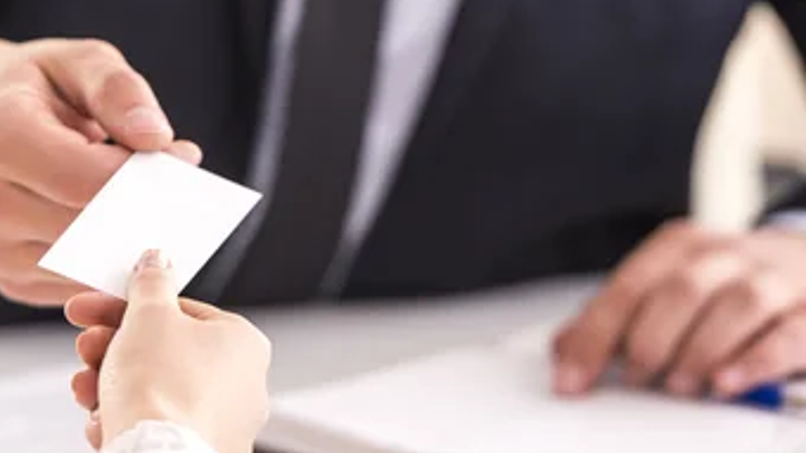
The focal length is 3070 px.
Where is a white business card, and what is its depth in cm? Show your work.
Position in the image: (150, 224)
Endpoints: (41, 266), (254, 190)
Size in the image = sqrt((254 - 41)^2 + (266 - 190)^2) = 226 px
Physical size: about 8.5 cm
Distance = focal length * physical size / size in the image = 3070 * 8.5 / 226 = 115.5 cm
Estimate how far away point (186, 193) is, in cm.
116.9
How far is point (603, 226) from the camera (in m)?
1.888
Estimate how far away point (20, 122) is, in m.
1.272
